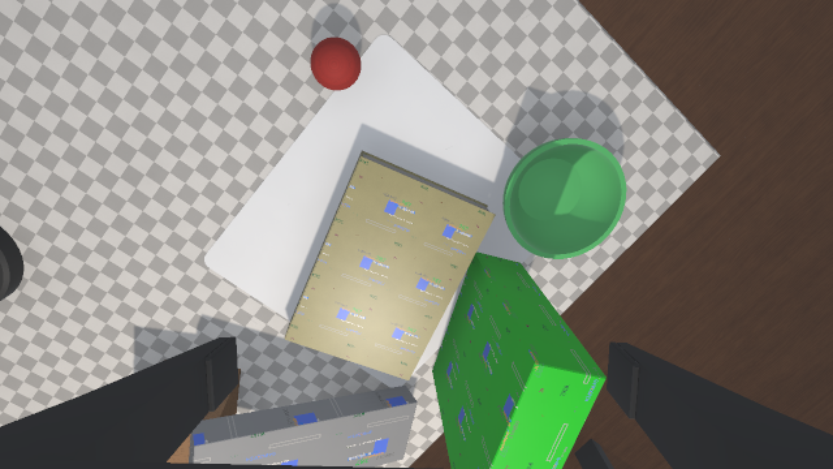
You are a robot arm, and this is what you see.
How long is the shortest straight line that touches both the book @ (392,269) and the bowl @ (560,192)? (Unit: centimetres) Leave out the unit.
0.7
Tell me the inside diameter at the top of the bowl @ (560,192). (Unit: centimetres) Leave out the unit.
9.8
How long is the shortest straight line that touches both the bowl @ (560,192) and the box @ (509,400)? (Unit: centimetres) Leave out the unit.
2.4
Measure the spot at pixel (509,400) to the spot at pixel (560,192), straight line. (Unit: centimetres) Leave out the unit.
21.2
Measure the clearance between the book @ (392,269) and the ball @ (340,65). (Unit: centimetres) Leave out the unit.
5.3
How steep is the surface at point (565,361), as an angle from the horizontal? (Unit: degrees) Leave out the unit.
90
